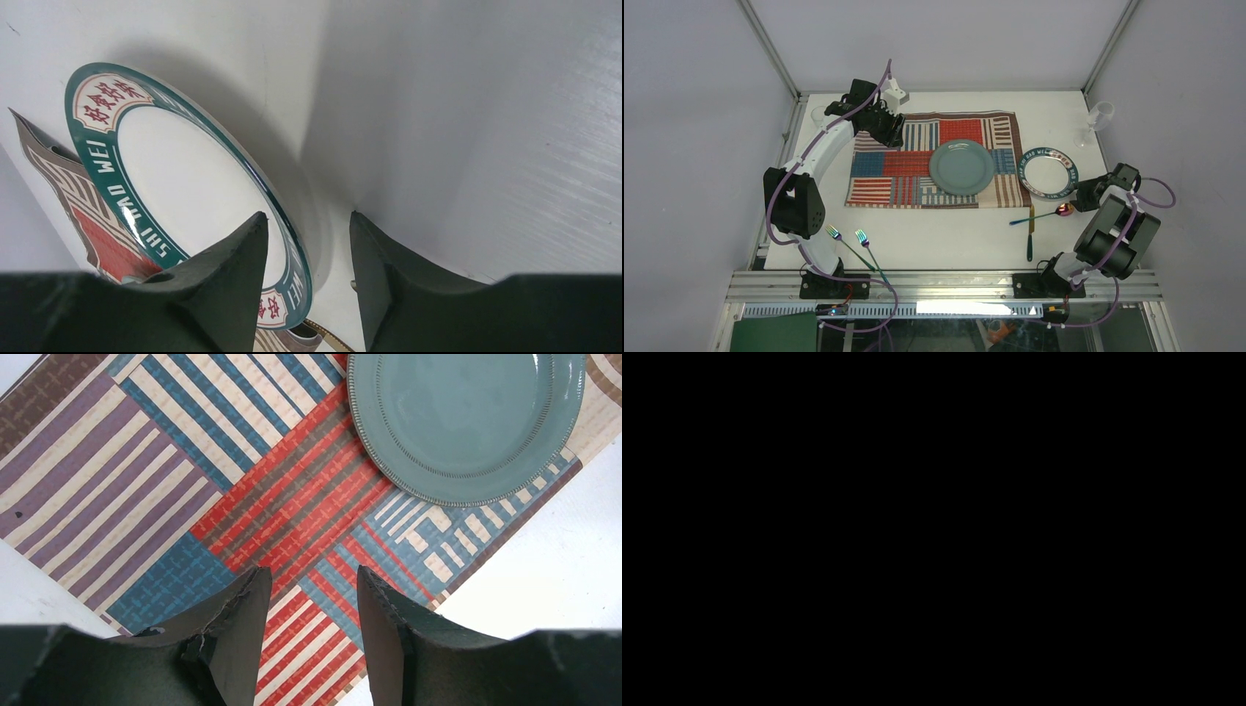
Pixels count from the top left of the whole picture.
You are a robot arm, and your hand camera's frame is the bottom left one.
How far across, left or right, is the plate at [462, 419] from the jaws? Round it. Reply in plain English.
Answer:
5 inches right, roughly.
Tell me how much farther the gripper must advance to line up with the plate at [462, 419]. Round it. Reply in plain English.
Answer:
Approx. 7 inches.
